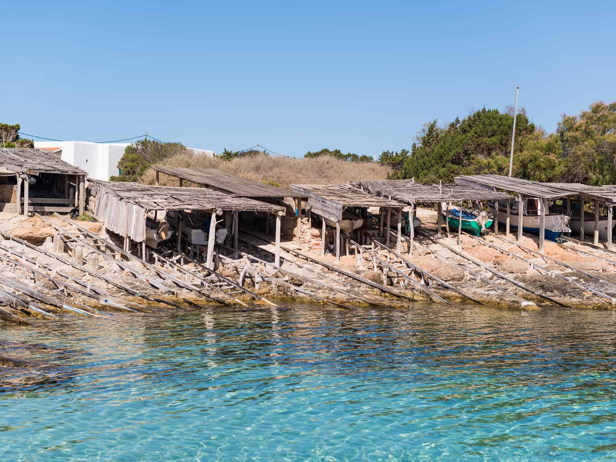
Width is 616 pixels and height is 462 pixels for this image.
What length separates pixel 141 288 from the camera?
20.8 meters

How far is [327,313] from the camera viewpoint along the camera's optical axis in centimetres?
2013

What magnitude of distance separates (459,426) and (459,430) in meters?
0.16

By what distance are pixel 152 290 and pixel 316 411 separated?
11211 mm

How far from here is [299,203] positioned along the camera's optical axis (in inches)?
1087

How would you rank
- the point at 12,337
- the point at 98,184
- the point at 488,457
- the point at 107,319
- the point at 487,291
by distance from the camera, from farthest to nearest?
the point at 98,184
the point at 487,291
the point at 107,319
the point at 12,337
the point at 488,457

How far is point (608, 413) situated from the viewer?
438 inches

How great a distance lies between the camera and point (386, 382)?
12654mm

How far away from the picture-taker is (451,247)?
29022 millimetres

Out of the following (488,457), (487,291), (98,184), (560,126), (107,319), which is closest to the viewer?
(488,457)

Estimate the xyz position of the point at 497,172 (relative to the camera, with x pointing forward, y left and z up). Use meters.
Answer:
(41.10, -12.61, 3.92)

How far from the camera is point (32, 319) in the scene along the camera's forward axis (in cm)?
1696

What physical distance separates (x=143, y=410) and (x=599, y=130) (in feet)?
119

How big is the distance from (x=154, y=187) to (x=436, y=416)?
18582mm

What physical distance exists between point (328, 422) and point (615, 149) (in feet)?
111

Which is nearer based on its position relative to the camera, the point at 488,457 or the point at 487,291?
the point at 488,457

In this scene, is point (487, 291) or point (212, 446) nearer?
point (212, 446)

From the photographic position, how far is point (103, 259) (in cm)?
2227

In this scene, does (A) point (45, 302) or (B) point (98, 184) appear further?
(B) point (98, 184)

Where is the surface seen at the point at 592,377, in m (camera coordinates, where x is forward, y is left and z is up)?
(13.25, -6.10, -3.15)

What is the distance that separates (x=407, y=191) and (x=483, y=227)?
4.59m

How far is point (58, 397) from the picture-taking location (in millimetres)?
10970

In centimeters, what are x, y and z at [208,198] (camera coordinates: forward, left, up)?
(2438, 392, 129)
